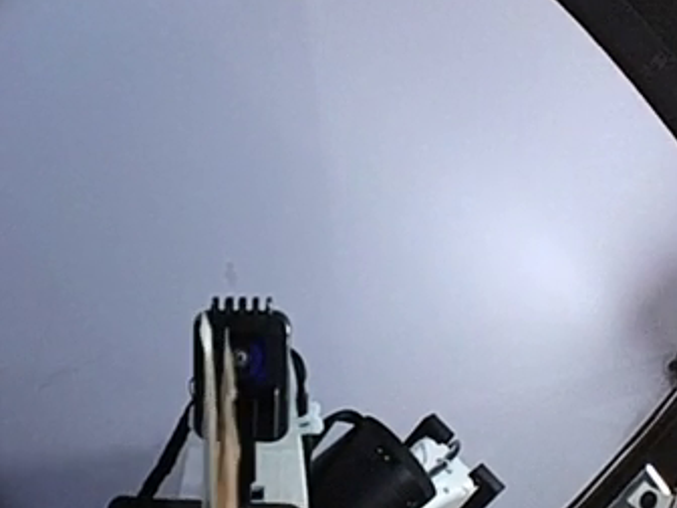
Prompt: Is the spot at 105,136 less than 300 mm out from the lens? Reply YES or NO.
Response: NO.

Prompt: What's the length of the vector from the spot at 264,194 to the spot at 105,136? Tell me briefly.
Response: About 204 mm, straight-line.

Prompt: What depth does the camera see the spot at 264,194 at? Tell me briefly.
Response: 796 mm, roughly.

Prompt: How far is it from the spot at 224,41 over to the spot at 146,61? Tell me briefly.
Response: Looks like 100 mm.

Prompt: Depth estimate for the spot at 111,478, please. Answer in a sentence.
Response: That's 750 mm.

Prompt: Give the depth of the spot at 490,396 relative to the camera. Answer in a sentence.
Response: The camera is 806 mm from the spot at 490,396.

